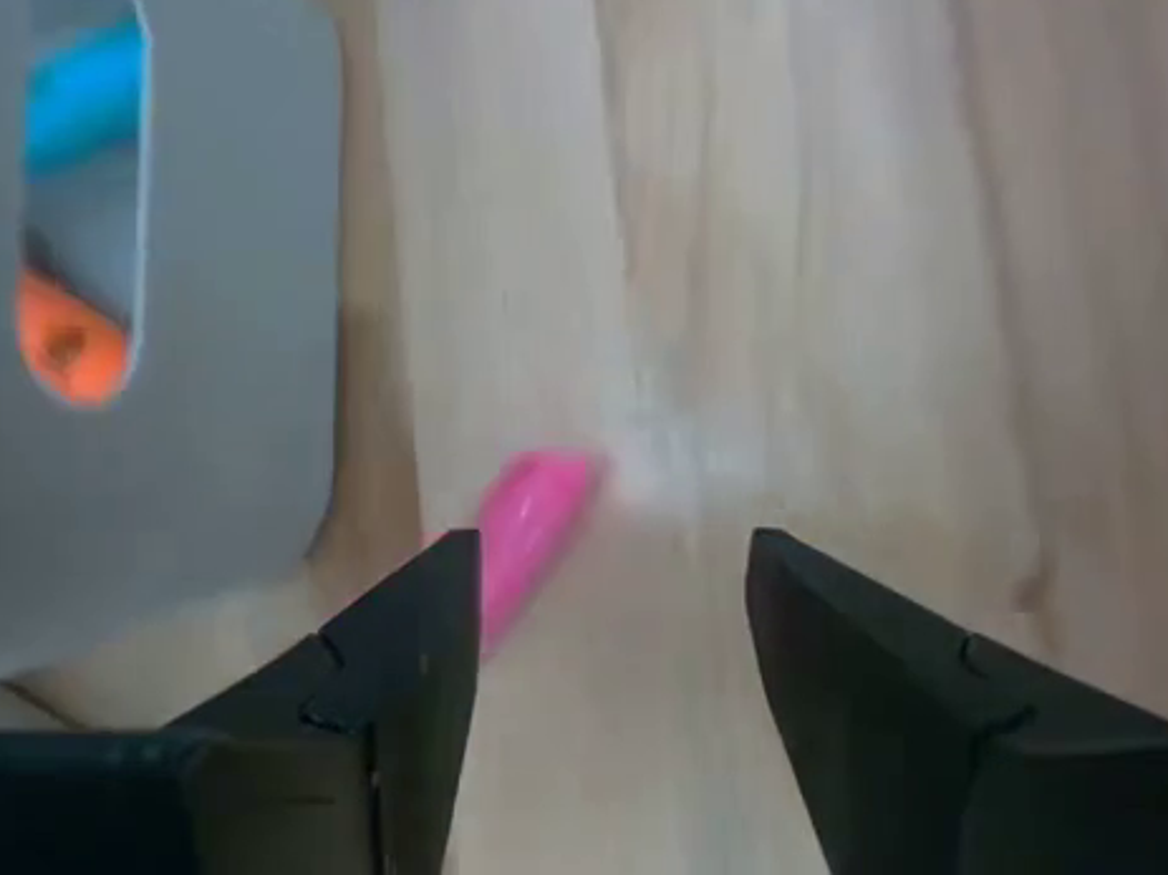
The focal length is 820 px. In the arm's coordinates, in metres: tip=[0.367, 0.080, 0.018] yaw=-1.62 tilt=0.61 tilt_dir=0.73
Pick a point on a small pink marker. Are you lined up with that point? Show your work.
Small pink marker: at (538, 535)
Going straight down, the gripper lands at: (682, 556)
Gap right in the picture ≈ -0.024 m
Gap up in the picture ≈ 0.003 m
Picture right, in the arm's axes = (cos(yaw), sin(yaw)) = (cos(-1.62), sin(-1.62)) = (-0.049, -0.999)
Picture up, in the arm's axes = (-sin(yaw), cos(yaw)) = (0.999, -0.049)
Move = gap right × picture right + gap up × picture up = -0.024 × (-0.049, -0.999) + 0.003 × (0.999, -0.049) = (0.004, 0.024) m
New position = tip + move = (0.367, 0.080) + (0.004, 0.024) = (0.371, 0.104) m
Distance to move = √(0.004² + 0.024²) = 0.024 m
Lined up (within 0.02 m)? 0.024 ≥ 0.02, so no
